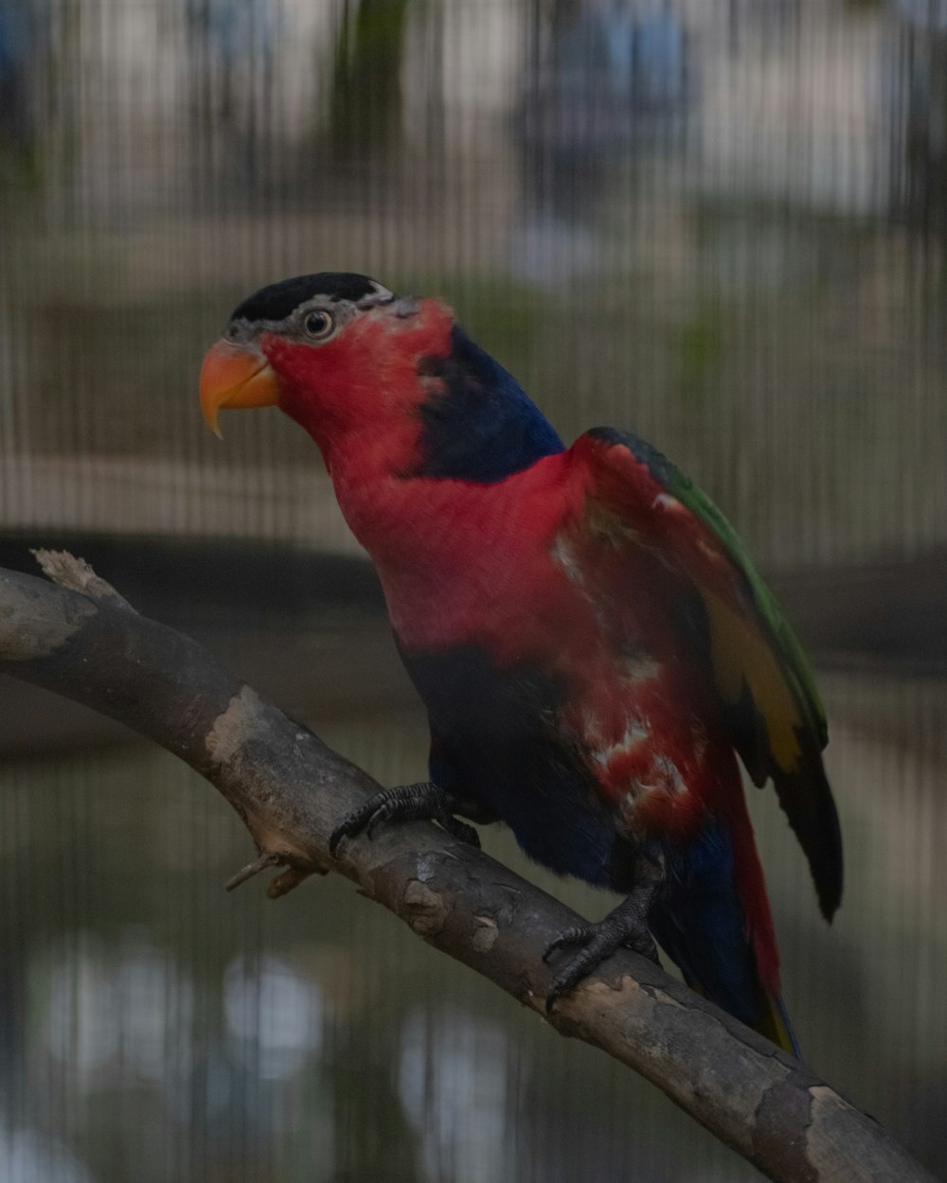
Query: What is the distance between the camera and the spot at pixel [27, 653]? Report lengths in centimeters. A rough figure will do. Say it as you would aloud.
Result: Forty-seven centimetres.
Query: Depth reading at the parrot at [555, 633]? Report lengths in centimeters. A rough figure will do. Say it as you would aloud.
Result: Forty-eight centimetres.
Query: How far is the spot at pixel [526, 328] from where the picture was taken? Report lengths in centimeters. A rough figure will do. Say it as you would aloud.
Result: Fifty-two centimetres.
